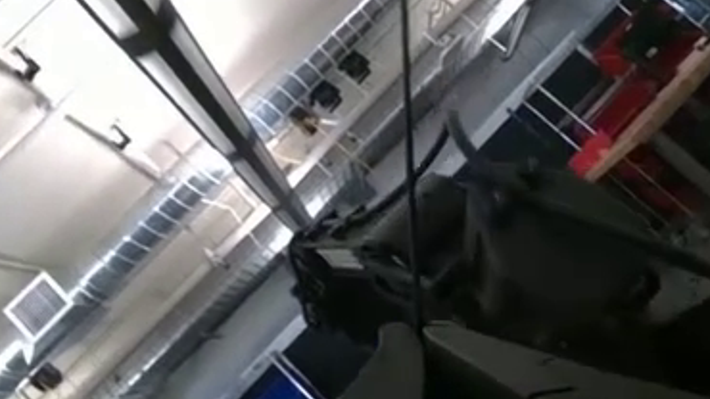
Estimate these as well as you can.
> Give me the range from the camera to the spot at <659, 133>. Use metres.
about 2.93 m
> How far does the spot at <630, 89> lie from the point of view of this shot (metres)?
about 4.30 m
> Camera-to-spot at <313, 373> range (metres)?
about 4.45 m
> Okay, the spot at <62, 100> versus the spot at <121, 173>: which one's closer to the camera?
the spot at <62, 100>
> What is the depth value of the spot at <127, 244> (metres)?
about 3.92 m
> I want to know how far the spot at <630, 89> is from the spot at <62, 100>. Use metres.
about 3.57 m
